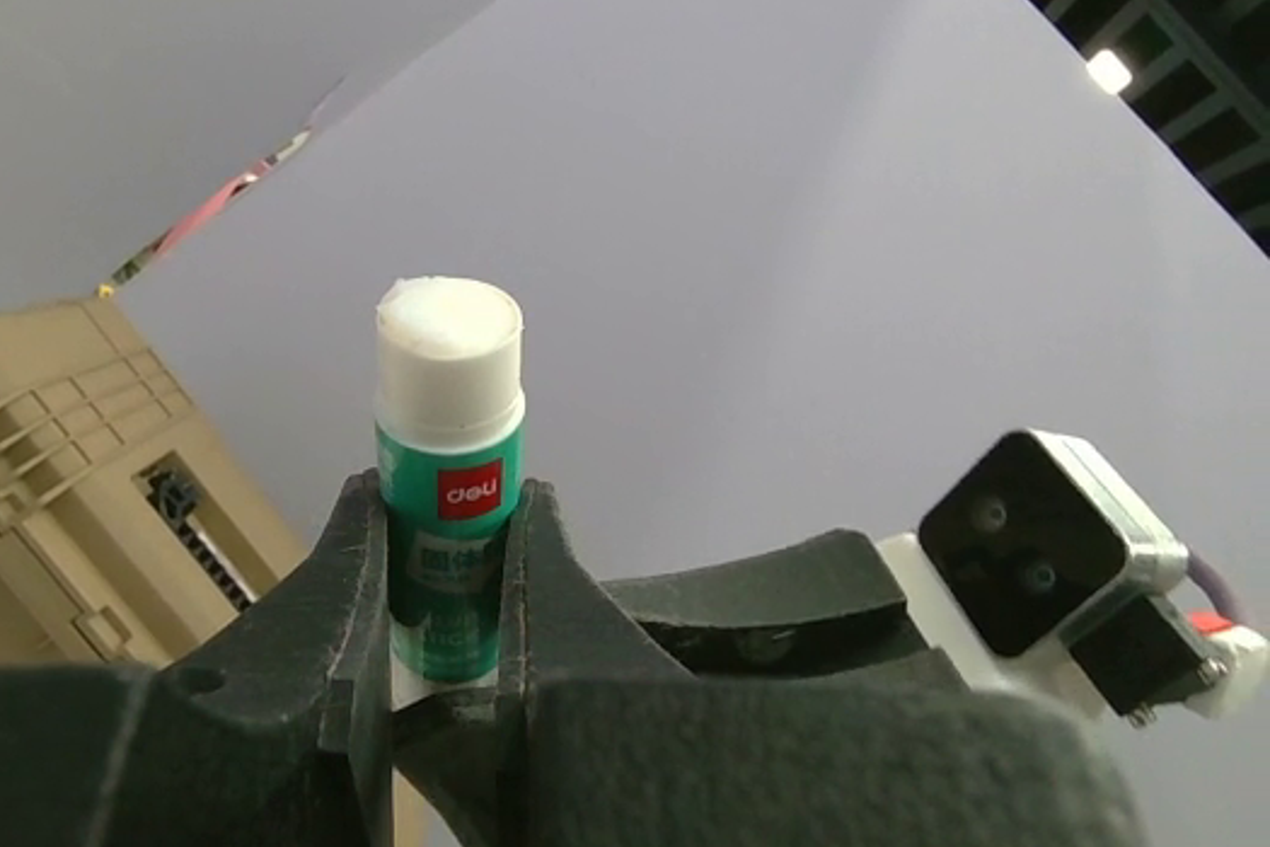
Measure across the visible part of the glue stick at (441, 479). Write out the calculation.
True size ≈ 1.8 cm
Edge pixels: (381, 479), (521, 479)
Size in pixels = 521 - 381 = 140 px
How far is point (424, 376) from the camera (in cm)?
11.2
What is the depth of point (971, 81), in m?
0.764
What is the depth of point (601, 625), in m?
0.088
